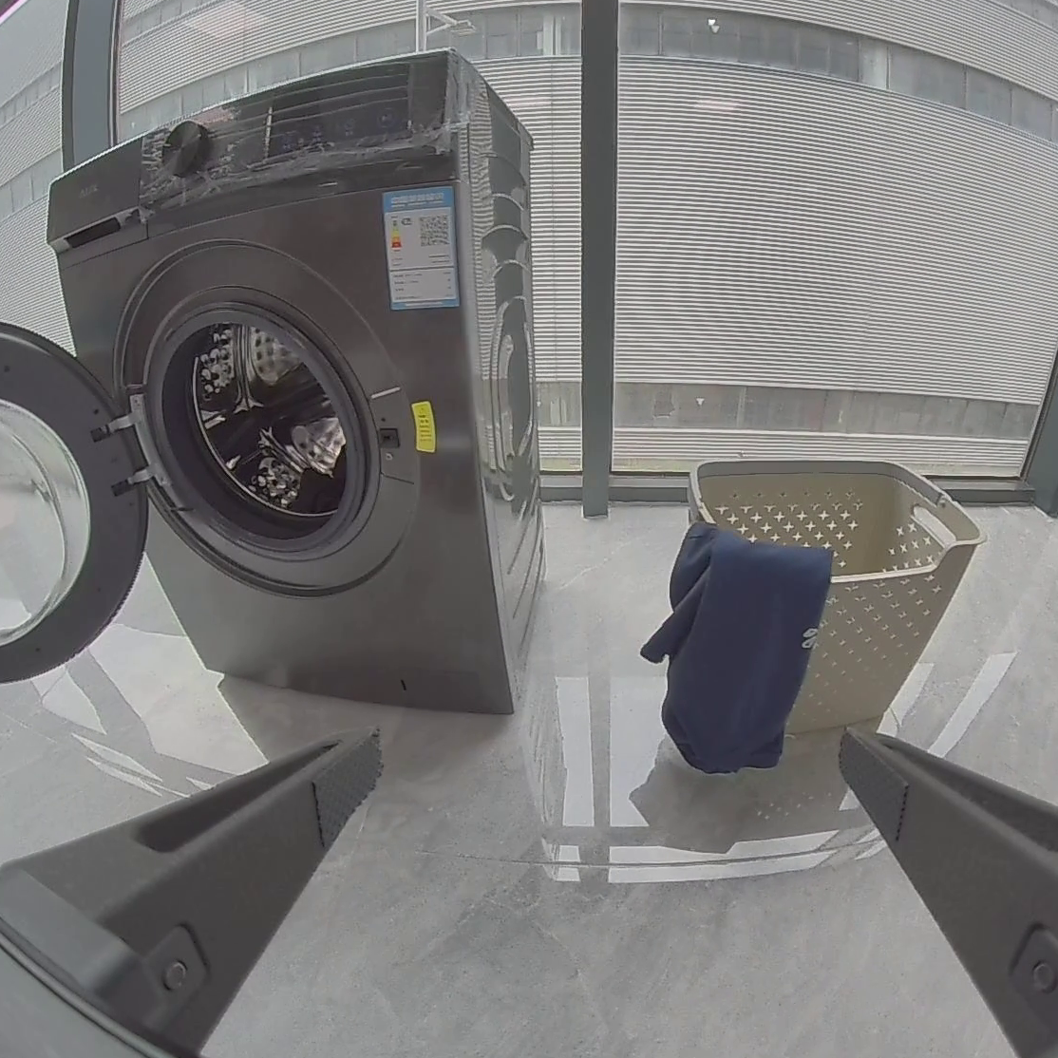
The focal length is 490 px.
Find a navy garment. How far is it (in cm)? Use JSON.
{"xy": [739, 636], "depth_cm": 51.5}
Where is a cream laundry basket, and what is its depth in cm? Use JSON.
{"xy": [897, 540], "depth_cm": 73.5}
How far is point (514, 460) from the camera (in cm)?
67.8
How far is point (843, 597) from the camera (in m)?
0.549
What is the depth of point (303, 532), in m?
0.599
